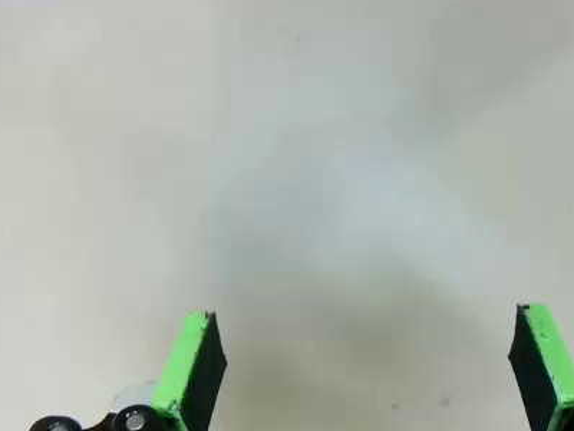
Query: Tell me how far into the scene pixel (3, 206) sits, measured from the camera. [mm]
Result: 244
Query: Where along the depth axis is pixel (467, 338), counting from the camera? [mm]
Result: 247
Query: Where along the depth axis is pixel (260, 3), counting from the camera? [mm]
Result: 252
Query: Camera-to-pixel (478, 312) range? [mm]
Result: 248
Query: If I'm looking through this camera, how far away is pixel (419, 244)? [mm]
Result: 249
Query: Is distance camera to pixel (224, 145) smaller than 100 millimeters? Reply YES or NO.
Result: NO
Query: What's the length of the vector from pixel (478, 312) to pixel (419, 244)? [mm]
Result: 47
